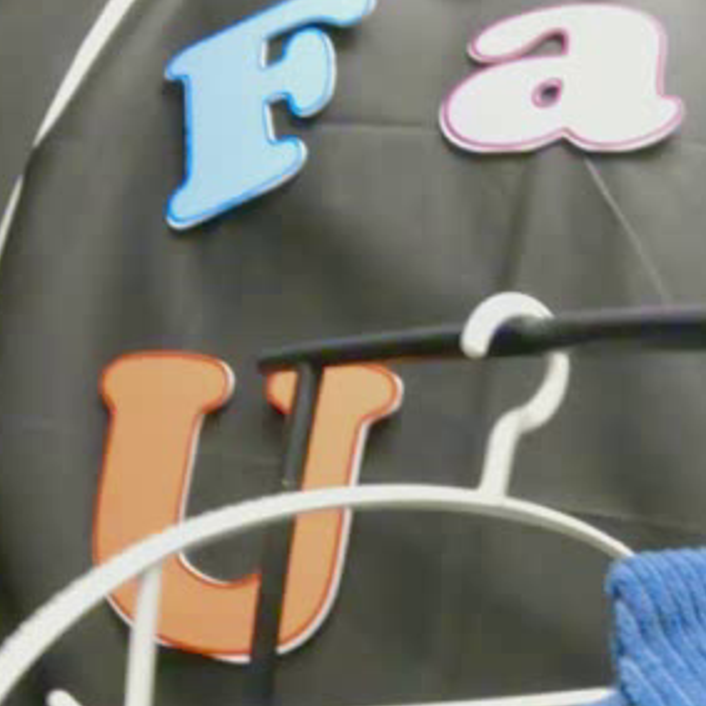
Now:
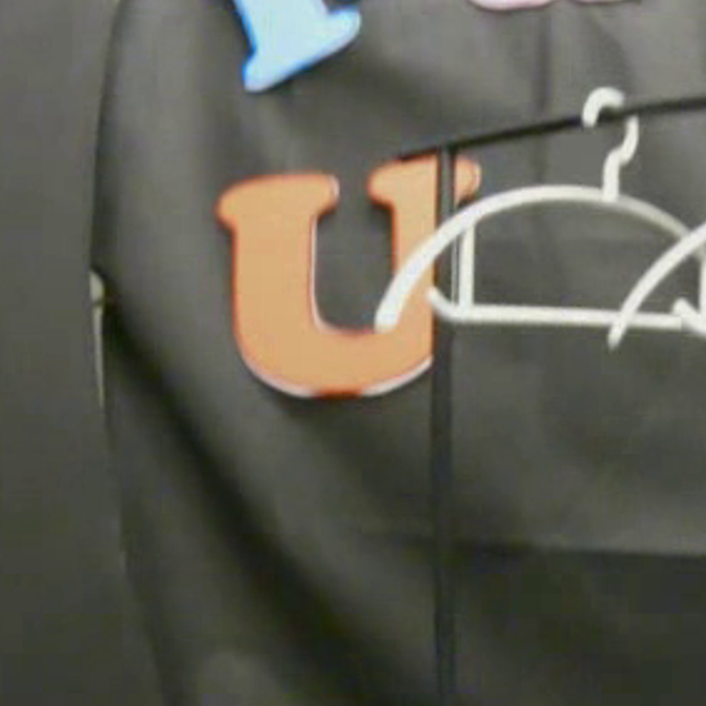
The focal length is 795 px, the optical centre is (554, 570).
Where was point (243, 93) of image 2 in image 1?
[163, 230]
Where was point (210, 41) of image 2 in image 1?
[150, 155]
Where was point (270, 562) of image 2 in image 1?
out of view
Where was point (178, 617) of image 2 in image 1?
out of view
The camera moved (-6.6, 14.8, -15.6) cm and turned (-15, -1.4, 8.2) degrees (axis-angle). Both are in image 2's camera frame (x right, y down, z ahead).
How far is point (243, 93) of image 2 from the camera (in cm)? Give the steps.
Same point in image 1: (163, 230)
Lens distortion: too large to triangulate
Depth ≈ 66.8 cm
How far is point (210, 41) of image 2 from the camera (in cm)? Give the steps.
Same point in image 1: (150, 155)
Lens distortion: too large to triangulate
Depth ≈ 63.7 cm
